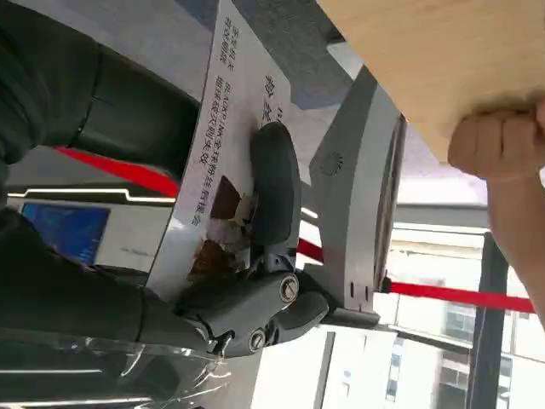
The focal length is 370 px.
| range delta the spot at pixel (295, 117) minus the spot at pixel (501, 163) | 72 inches |
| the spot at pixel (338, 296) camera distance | 45 inches |
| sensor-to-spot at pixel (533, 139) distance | 14 inches |
